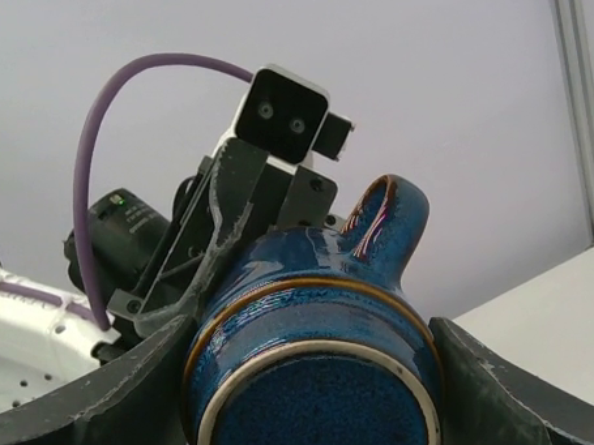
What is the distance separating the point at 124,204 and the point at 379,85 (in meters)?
0.52

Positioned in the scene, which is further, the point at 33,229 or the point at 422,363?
the point at 33,229

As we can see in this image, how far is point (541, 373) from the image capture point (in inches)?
24.20

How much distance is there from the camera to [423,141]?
78.4 cm

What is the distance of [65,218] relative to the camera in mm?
697

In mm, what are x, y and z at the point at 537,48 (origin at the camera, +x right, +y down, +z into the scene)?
(374, -270, 788)

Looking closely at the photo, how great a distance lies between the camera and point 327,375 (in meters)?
0.10

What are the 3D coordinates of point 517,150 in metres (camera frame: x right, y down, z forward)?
(0.361, -0.117, 0.824)

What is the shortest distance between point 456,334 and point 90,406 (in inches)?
3.25

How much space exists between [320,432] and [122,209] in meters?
0.24

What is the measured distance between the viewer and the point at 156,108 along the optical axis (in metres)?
0.69

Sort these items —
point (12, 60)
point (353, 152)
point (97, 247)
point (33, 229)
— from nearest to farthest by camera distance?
point (97, 247) → point (12, 60) → point (33, 229) → point (353, 152)

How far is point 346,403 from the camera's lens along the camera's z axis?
97 millimetres

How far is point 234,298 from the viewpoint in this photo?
11.4 cm

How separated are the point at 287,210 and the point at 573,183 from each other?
31.54 inches

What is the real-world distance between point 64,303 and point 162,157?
351 mm

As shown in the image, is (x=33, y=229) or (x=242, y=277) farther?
(x=33, y=229)

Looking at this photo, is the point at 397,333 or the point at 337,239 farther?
the point at 337,239

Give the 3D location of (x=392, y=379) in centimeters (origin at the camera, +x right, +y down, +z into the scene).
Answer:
(1.8, 3.0, 9.6)

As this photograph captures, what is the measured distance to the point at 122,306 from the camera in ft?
0.71

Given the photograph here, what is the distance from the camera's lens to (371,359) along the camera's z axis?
0.312 ft

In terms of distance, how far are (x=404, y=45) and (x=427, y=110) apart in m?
0.10

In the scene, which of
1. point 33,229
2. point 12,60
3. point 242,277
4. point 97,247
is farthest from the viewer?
point 33,229
